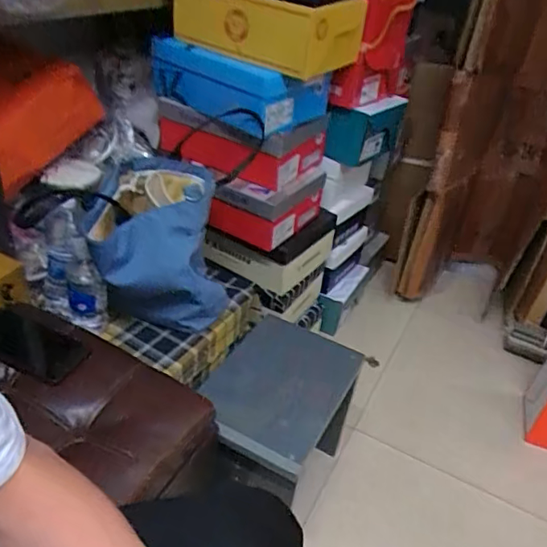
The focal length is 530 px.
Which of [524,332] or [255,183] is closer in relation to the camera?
[255,183]

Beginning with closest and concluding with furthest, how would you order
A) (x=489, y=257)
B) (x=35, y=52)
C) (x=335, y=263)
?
(x=35, y=52), (x=335, y=263), (x=489, y=257)

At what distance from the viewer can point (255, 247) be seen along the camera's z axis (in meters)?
1.14

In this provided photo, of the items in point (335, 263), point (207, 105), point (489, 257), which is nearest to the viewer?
point (207, 105)

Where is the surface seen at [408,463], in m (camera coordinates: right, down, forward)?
(0.289, 0.408, 1.135)

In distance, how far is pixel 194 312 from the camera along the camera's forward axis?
2.917 ft

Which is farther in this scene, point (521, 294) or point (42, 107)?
point (521, 294)

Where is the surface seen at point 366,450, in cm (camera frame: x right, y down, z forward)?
(20.2, 38.6, 115.1)

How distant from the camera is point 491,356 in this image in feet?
4.70

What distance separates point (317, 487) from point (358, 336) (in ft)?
1.57

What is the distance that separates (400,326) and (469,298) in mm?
266

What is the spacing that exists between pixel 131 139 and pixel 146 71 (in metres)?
0.15

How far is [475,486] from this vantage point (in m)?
1.10

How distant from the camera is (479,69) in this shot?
3.948 ft

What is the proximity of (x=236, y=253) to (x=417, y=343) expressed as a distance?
583 mm

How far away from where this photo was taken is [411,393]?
51.50 inches

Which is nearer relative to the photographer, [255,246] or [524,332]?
[255,246]

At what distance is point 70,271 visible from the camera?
84.2 centimetres

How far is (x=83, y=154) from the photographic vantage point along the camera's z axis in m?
1.09

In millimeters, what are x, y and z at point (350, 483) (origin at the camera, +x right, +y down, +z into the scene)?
(153, 420, 1057)

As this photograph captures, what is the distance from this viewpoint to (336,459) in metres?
1.11

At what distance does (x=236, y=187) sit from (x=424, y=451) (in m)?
0.70

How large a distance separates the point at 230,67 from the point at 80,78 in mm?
306
